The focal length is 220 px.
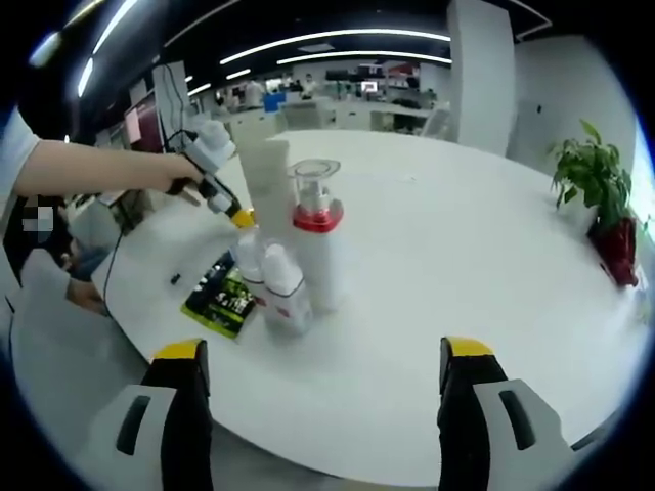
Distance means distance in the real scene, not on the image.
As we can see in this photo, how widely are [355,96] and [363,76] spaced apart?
547 millimetres

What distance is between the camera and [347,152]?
2.288ft

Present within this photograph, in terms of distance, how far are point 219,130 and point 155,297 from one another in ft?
0.96

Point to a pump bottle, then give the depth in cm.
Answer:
(317, 251), 18.6 cm

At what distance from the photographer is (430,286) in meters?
0.26

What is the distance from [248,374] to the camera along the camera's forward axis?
0.19 m

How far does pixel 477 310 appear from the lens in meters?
0.22

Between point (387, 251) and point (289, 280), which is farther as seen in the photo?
point (387, 251)

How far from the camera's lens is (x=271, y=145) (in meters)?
0.16

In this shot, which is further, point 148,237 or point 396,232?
point 148,237

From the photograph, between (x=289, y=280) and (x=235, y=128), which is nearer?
(x=289, y=280)

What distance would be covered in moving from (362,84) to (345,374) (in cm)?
507.9

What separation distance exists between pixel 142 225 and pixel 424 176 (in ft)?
2.70

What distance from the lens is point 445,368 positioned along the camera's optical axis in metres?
0.07

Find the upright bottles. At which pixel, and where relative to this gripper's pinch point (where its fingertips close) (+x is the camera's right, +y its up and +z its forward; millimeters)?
[286,294], offset (-42, 16, 45)

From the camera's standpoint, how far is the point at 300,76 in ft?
12.13

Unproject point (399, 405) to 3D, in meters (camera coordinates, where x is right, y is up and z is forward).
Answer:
(0.073, -0.154, 0.158)

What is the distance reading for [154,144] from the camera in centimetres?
49.0

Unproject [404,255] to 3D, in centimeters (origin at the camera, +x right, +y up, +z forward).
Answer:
(12.1, -1.4, 31.2)
